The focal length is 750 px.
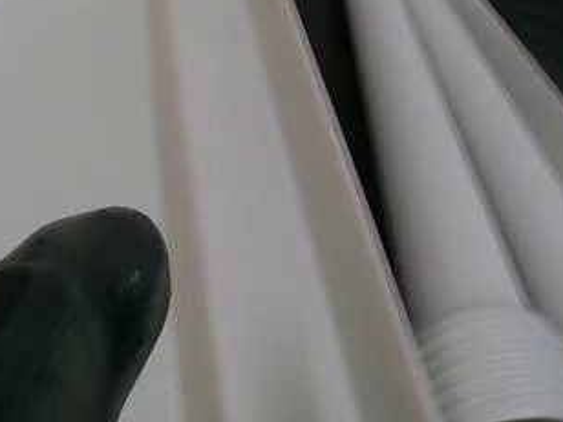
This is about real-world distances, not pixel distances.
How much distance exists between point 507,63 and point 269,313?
0.224 m

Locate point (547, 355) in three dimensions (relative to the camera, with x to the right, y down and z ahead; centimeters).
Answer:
(7.4, 4.0, 20.1)

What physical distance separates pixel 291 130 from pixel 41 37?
0.095 meters

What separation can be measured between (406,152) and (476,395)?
0.103m

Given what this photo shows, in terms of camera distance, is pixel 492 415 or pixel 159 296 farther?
pixel 492 415

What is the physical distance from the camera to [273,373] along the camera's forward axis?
17.9 centimetres

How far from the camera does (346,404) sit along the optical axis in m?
0.176

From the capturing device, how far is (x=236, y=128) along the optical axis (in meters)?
0.248

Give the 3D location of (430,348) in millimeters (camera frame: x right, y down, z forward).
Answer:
(41, 37, 199)

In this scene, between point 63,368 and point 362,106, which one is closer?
point 63,368

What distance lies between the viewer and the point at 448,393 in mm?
187

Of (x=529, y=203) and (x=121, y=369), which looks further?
(x=529, y=203)

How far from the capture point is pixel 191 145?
9.43 inches

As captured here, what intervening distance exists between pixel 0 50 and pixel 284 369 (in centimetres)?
14.8

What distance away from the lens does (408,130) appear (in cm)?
27.4

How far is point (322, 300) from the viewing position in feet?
0.655

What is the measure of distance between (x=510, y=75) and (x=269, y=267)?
0.200 m

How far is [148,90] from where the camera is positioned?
0.263 m

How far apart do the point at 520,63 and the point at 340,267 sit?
0.670 feet

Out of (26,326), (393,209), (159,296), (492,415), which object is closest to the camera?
(26,326)

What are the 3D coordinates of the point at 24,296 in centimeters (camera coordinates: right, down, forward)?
(-2.4, 0.8, 7.2)

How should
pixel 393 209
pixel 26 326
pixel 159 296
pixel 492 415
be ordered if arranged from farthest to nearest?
pixel 393 209 → pixel 492 415 → pixel 159 296 → pixel 26 326

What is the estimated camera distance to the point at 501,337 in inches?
7.97
